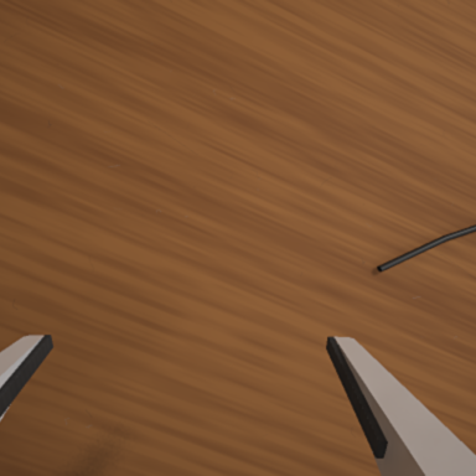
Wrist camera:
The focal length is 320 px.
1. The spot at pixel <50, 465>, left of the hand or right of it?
Left
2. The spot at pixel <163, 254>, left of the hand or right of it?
Left
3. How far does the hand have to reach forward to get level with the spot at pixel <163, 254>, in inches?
3.0 inches
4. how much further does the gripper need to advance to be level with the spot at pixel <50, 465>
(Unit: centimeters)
2.4 centimeters
